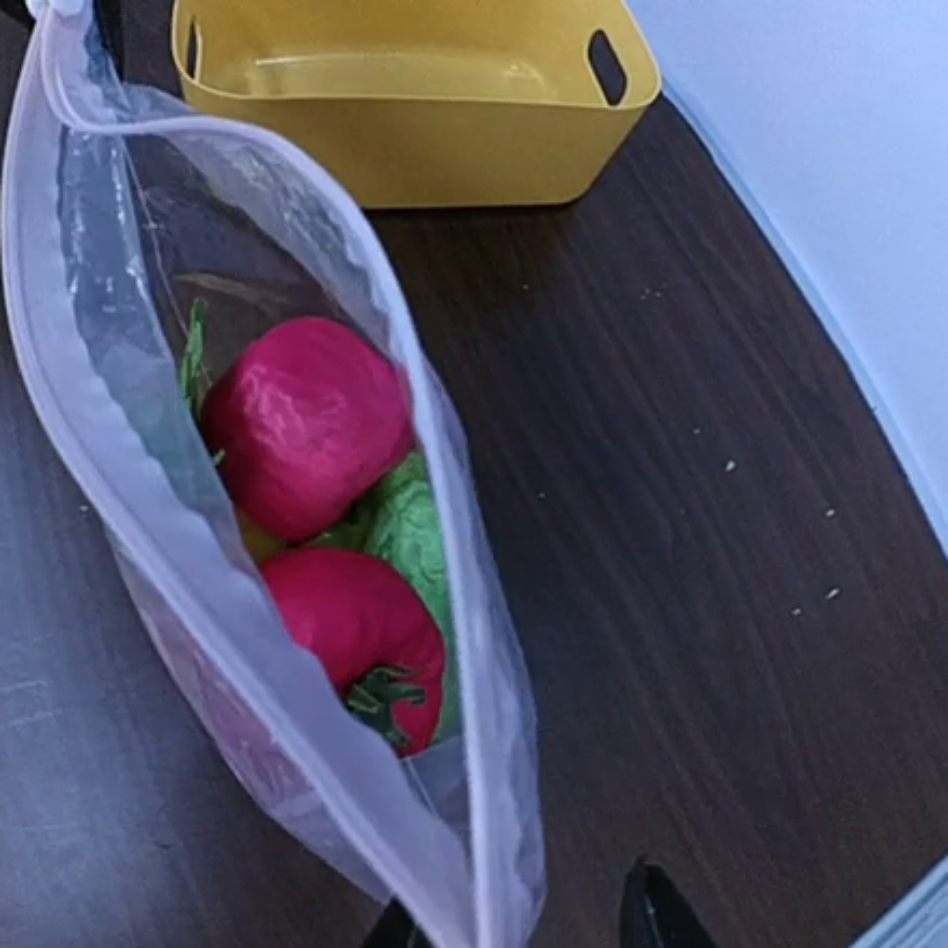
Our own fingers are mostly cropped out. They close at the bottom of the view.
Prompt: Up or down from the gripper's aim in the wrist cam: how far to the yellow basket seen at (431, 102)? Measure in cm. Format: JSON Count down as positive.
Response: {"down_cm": -15.1}

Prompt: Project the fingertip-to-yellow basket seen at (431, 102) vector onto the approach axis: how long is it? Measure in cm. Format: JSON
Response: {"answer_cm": 36.0}

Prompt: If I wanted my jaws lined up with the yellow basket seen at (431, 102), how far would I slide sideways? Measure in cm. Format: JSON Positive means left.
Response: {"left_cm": 5.3}

